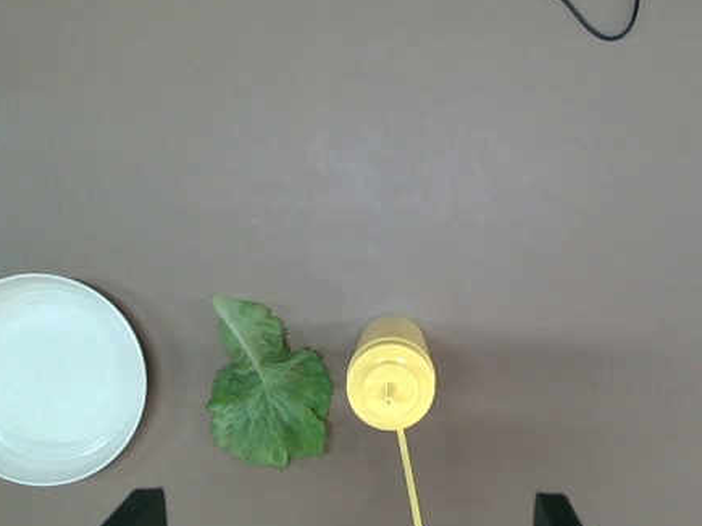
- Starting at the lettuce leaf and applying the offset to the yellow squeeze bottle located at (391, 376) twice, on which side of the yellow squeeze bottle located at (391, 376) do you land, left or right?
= right
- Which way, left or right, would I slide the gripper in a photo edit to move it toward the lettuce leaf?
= left
